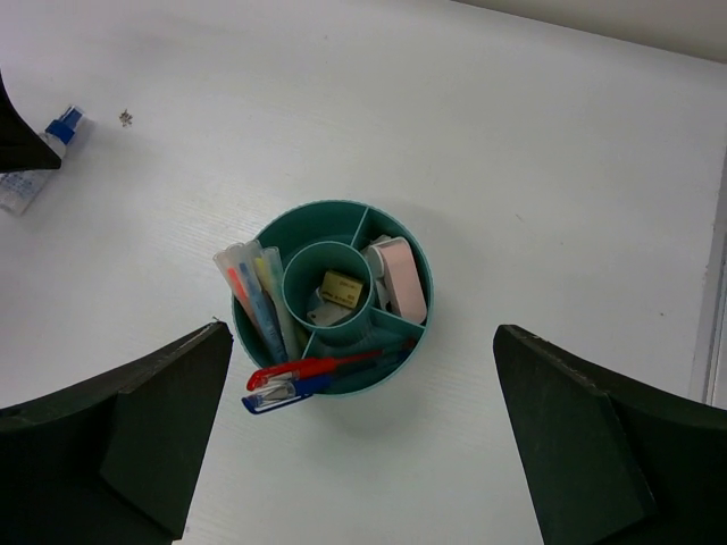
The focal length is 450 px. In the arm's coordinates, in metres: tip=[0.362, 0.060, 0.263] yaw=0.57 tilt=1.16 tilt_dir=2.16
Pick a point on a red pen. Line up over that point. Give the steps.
Red pen: pixel (314, 369)
Spot straight below the gripper: (373, 376)
Gap right in the picture: about -0.040 m
Gap up in the picture: about 0.003 m
Picture right, in the arm's axes = (cos(yaw), sin(yaw)) = (cos(0.57), sin(0.57)) = (0.842, 0.540)
Picture up, in the arm's axes = (-sin(yaw), cos(yaw)) = (-0.540, 0.842)
Move = gap right * picture right + gap up * picture up = -0.040 * (0.842, 0.540) + 0.003 * (-0.540, 0.842) = (-0.035, -0.019) m
Goal = tip + move = (0.362, 0.060) + (-0.035, -0.019) = (0.327, 0.041) m
Distance to move = sqrt((-0.035)^2 + (-0.019)^2) = 0.040 m
Lined up before the move (within 0.02 m)? 0.040 >= 0.02, so no
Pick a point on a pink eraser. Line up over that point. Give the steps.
Pink eraser: pixel (400, 281)
Spot straight below the gripper: (373, 376)
Gap right in the picture: about 0.021 m
Gap up in the picture: about 0.068 m
Picture right, in the arm's axes = (cos(yaw), sin(yaw)) = (cos(0.57), sin(0.57)) = (0.842, 0.540)
Picture up, in the arm's axes = (-sin(yaw), cos(yaw)) = (-0.540, 0.842)
Move = gap right * picture right + gap up * picture up = 0.021 * (0.842, 0.540) + 0.068 * (-0.540, 0.842) = (-0.019, 0.069) m
Goal = tip + move = (0.362, 0.060) + (-0.019, 0.069) = (0.343, 0.129) m
Distance to move = sqrt((-0.019)^2 + 0.069^2) = 0.072 m
Lined up before the move (within 0.02 m)? 0.072 >= 0.02, so no
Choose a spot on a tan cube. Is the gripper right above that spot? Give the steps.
Tan cube: pixel (341, 288)
Spot straight below the gripper: (373, 376)
Gap right in the picture: about -0.025 m
Gap up in the picture: about 0.068 m
Picture right, in the arm's axes = (cos(yaw), sin(yaw)) = (cos(0.57), sin(0.57)) = (0.842, 0.540)
Picture up, in the arm's axes = (-sin(yaw), cos(yaw)) = (-0.540, 0.842)
Move = gap right * picture right + gap up * picture up = -0.025 * (0.842, 0.540) + 0.068 * (-0.540, 0.842) = (-0.058, 0.044) m
Goal = tip + move = (0.362, 0.060) + (-0.058, 0.044) = (0.304, 0.104) m
Distance to move = sqrt((-0.058)^2 + 0.044^2) = 0.073 m
Lined up (within 0.02 m)? 0.073 >= 0.02, so no
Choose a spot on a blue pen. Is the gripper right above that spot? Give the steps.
Blue pen: pixel (280, 395)
Spot straight below the gripper: (373, 376)
Gap right in the picture: about -0.059 m
Gap up in the picture: about -0.016 m
Picture right, in the arm's axes = (cos(yaw), sin(yaw)) = (cos(0.57), sin(0.57)) = (0.842, 0.540)
Picture up, in the arm's axes = (-sin(yaw), cos(yaw)) = (-0.540, 0.842)
Move = gap right * picture right + gap up * picture up = -0.059 * (0.842, 0.540) + (-0.016) * (-0.540, 0.842) = (-0.041, -0.045) m
Goal = tip + move = (0.362, 0.060) + (-0.041, -0.045) = (0.321, 0.015) m
Distance to move = sqrt((-0.041)^2 + (-0.045)^2) = 0.061 m
Lined up (within 0.02 m)? 0.061 >= 0.02, so no
